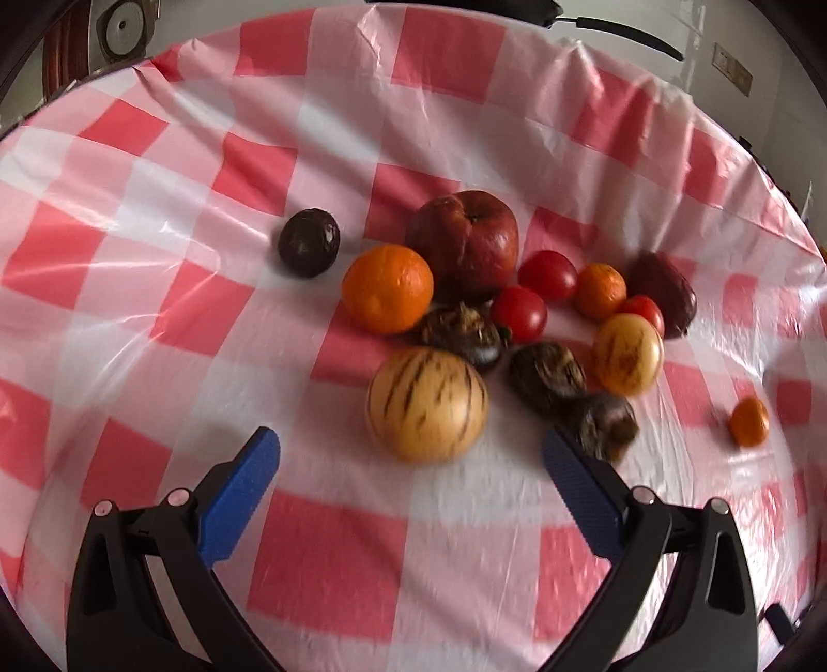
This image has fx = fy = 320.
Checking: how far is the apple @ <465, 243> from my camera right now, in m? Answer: ~0.153 metres
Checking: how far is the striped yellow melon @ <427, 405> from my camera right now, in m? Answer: ~0.100 metres
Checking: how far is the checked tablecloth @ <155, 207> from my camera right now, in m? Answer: ~0.130 metres
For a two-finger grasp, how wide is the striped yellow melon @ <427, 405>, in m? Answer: ~0.043 metres
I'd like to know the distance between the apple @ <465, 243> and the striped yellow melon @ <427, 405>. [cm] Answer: ~9.0 centimetres
